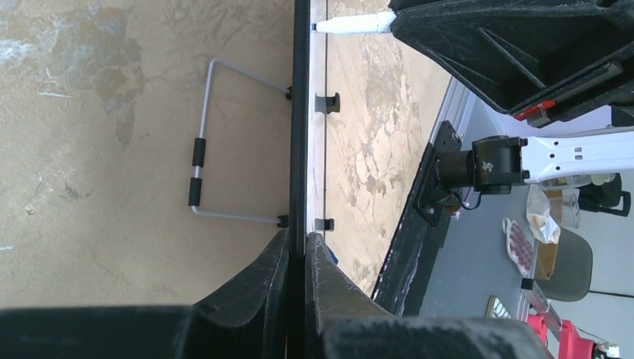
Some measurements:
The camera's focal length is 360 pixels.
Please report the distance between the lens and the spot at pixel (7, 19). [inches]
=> Roughly 9.8 inches.
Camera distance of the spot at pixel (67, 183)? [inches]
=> Roughly 10.4 inches.
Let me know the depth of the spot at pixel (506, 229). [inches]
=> Depth: 32.4 inches.
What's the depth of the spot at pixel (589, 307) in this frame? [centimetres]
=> The camera is 233.8 centimetres from the spot at pixel (589, 307).
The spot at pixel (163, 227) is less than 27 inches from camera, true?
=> yes
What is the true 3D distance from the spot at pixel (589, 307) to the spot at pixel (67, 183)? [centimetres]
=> Straight line: 301.4 centimetres.
